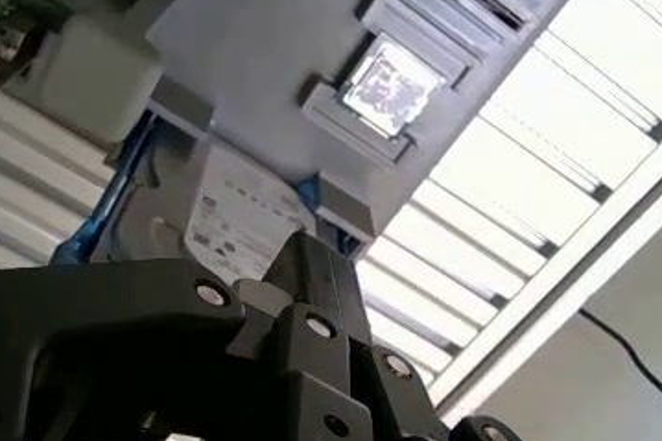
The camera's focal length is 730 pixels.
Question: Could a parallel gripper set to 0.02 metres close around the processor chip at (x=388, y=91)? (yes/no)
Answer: No

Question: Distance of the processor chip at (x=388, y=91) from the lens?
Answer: 331 millimetres

